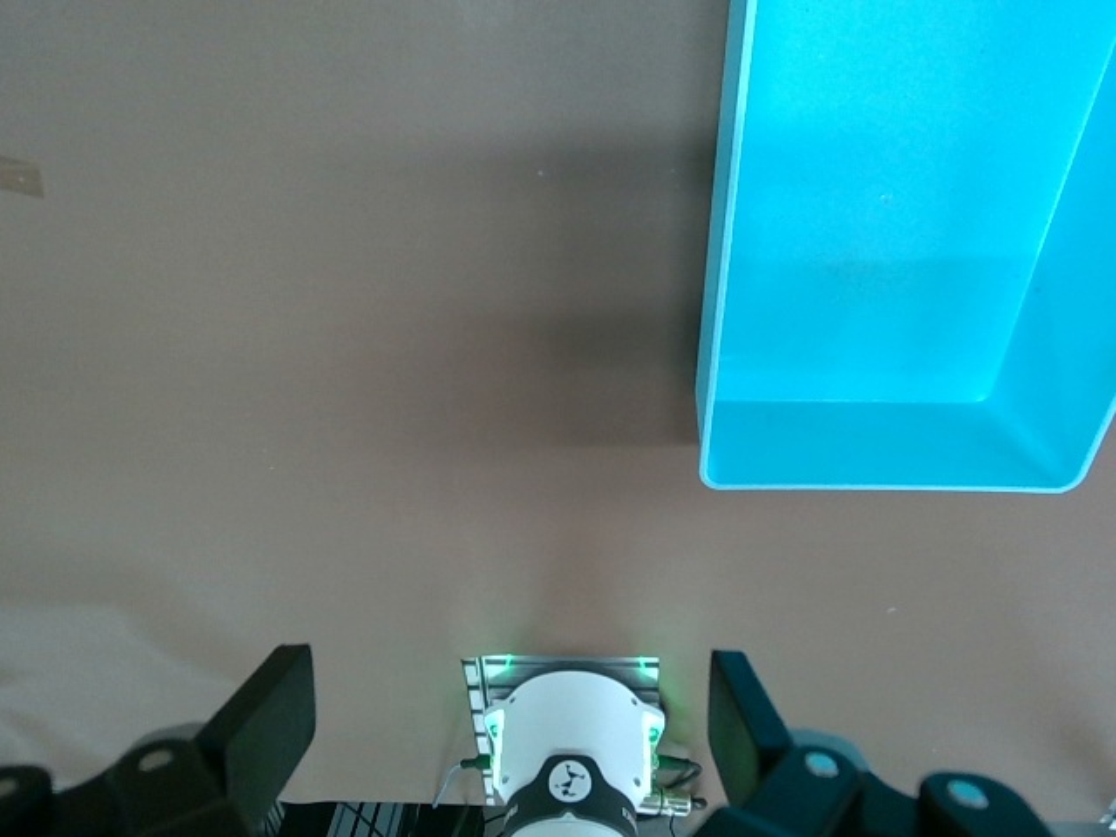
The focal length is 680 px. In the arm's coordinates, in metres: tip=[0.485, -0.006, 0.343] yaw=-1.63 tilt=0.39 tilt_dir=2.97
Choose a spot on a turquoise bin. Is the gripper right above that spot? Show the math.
Turquoise bin: pixel (909, 318)
Going straight down, the gripper lands at: (564, 266)
Error right in the picture: about 0.244 m
Error up in the picture: about -0.036 m
Picture right, in the arm's axes = (cos(yaw), sin(yaw)) = (cos(-1.63), sin(-1.63)) = (-0.059, -0.998)
Picture up, in the arm's axes = (-sin(yaw), cos(yaw)) = (0.998, -0.059)
Move = error right * picture right + error up * picture up = 0.244 * (-0.059, -0.998) + (-0.036) * (0.998, -0.059) = (-0.050, -0.241) m
Goal = tip + move = (0.485, -0.006) + (-0.050, -0.241) = (0.435, -0.247) m
Distance to move = sqrt((-0.050)^2 + (-0.241)^2) = 0.246 m
Lined up (within 0.02 m)? 0.246 >= 0.02, so no
